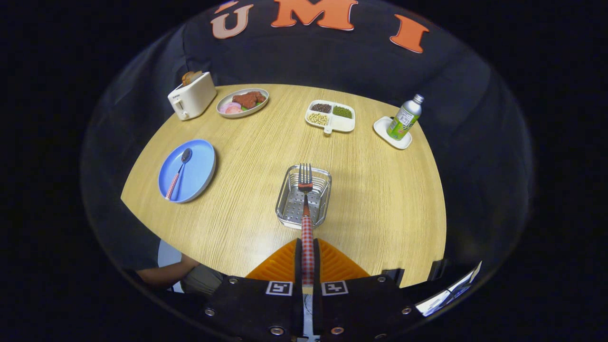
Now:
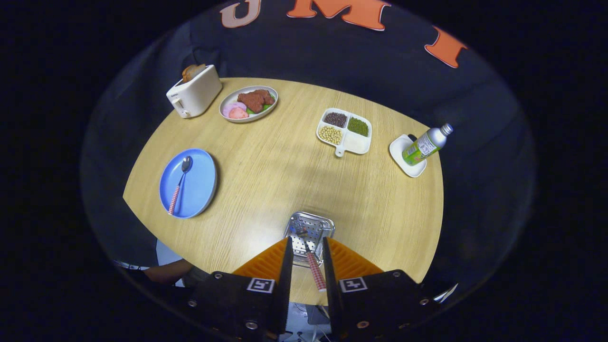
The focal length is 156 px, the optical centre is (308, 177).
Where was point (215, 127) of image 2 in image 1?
[213, 124]
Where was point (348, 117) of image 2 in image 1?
[332, 105]
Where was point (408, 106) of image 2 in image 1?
[387, 95]
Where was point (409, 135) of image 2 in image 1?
[391, 117]
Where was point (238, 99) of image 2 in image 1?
[233, 100]
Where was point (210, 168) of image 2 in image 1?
[209, 155]
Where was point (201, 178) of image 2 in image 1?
[200, 164]
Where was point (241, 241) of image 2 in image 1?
[238, 220]
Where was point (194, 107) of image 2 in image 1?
[193, 108]
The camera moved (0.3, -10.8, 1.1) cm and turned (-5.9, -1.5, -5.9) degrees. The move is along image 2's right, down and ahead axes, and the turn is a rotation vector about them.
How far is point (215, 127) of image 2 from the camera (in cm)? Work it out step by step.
Match in image 1: (213, 124)
Lens distortion: too large to triangulate
Depth by eye ≈ 41.4 cm
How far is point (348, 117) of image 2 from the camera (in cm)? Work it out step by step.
Match in image 1: (332, 105)
Lens distortion: too large to triangulate
Depth by eye ≈ 43.3 cm
